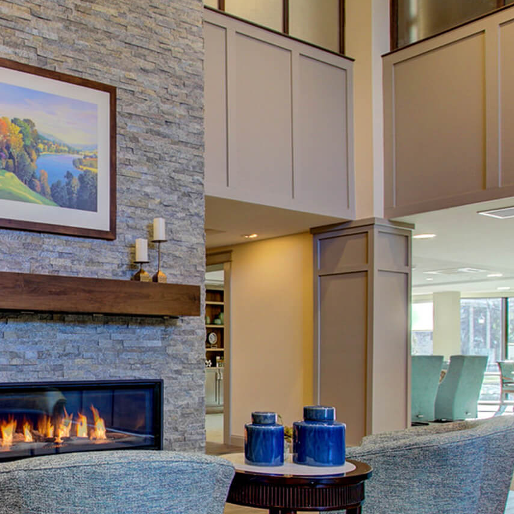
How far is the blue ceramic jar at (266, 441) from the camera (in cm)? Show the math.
Opposite edges: (264, 411), (264, 466)
Actual size ≈ 18.9 cm
Apparent size = 466 - 411 = 55 px
Focal length ≈ 690 px
Depth = focal length × actual size / apparent size = 690 × 18.9 / 55 = 237.1 cm
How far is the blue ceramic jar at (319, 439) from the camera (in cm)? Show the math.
Opposite edges: (318, 405), (318, 466)
Actual size ≈ 21.1 cm
Apparent size = 466 - 405 = 61 px
Depth = focal length × actual size / apparent size = 690 × 21.1 / 61 = 238.7 cm
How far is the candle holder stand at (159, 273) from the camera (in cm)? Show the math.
Opposite edges: (156, 242), (159, 282)
Actual size ≈ 25.3 cm
Apparent size = √((159 - 156)² + (282 - 242)²) = 40 px
Depth = focal length × actual size / apparent size = 690 × 25.3 / 40 = 436.4 cm
